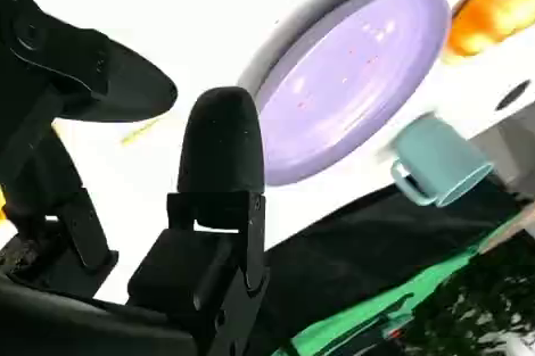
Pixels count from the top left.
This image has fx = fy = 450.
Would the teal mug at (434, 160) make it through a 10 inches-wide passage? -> Yes.
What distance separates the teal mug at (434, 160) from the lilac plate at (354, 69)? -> Roughly 222 millimeters.
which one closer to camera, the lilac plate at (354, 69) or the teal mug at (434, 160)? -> The lilac plate.
